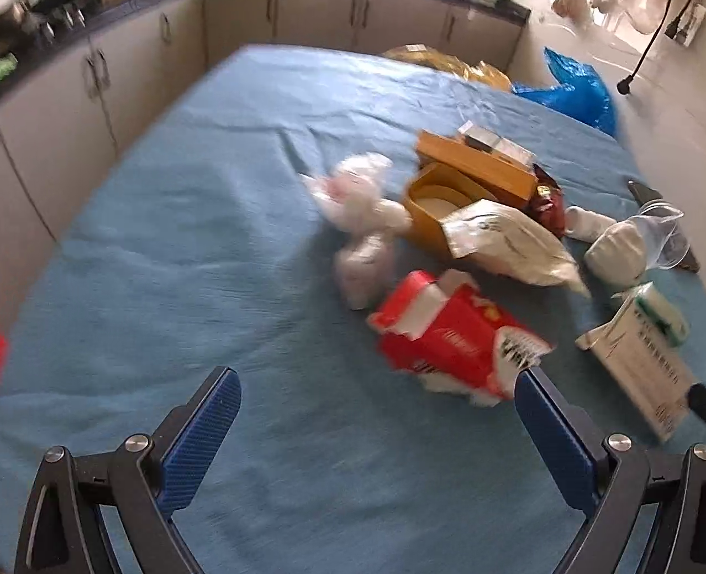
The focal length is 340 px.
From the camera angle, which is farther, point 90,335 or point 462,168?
point 462,168

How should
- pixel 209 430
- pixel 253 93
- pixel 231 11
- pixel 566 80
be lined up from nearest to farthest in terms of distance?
pixel 209 430 → pixel 253 93 → pixel 566 80 → pixel 231 11

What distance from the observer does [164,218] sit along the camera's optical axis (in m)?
0.22

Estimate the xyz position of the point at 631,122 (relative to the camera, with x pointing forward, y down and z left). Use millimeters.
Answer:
(521, -381, -645)

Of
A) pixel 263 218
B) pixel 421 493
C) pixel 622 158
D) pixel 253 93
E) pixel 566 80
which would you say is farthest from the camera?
pixel 566 80

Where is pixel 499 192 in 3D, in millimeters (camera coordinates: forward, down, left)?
(233, -72, -111)

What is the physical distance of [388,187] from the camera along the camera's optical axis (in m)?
0.27

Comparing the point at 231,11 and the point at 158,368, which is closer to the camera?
the point at 158,368

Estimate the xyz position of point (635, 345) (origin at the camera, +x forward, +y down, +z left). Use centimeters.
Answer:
(16.8, 4.2, -18.9)

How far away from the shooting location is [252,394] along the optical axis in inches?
6.55

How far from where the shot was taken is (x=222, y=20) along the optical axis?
1.10 m

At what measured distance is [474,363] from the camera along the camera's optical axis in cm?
16.0

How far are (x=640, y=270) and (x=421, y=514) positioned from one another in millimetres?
230

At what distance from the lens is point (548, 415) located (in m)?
0.08

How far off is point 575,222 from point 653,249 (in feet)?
0.28

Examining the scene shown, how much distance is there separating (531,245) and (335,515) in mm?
191

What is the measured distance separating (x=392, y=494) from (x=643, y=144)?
2.690ft

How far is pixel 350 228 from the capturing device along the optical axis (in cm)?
20.7

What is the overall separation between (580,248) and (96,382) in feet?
1.28

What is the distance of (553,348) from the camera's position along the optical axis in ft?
0.66

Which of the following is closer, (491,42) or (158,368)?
(158,368)

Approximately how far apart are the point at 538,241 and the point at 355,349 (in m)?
0.14

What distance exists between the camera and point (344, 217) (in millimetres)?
204
